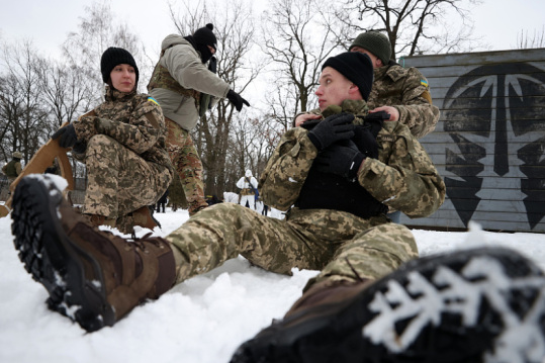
Prompt: Distance from the brown leather boot at pixel (85, 259) to the surface at (111, 311)? [mm] Digits only.
Response: 103

Prompt: I want to know how far the brown leather boot at pixel (85, 259) is from the camera. [mm] Digits only.
Response: 669

Prompt: Do you think the surface at (484, 262) or the surface at (111, 311) is closer to the camera?
Response: surface at (484, 262)

